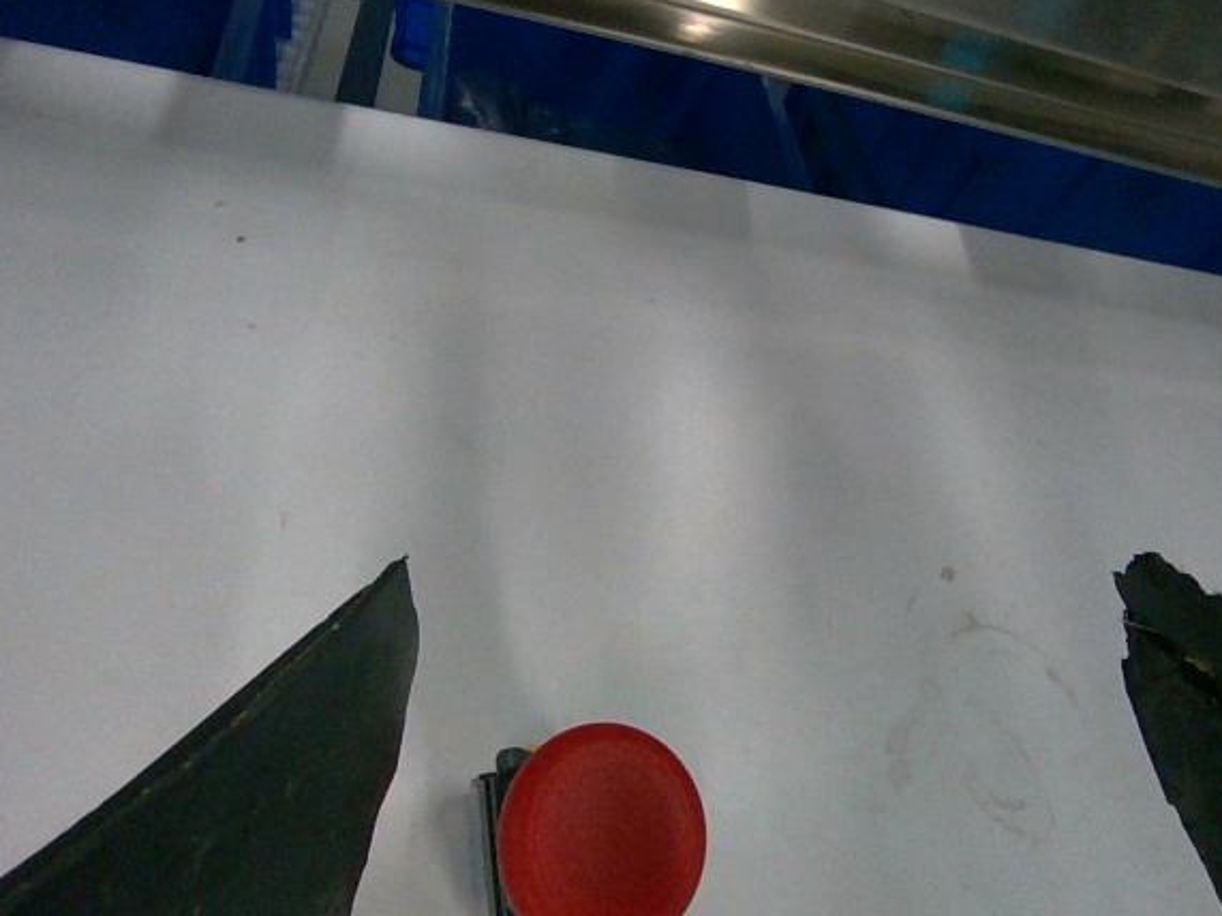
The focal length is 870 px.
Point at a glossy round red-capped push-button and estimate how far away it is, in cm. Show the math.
Pixel: (604, 818)
Edges: (499, 819), (703, 819)
Size in pixels = 703 - 499 = 204 px
Actual size ≈ 3.8 cm
Depth = focal length · actual size / size in pixels = 870 · 3.8 / 204 = 16.2 cm
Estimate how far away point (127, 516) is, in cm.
22.2
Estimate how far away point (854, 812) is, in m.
0.247
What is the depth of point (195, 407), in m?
0.240
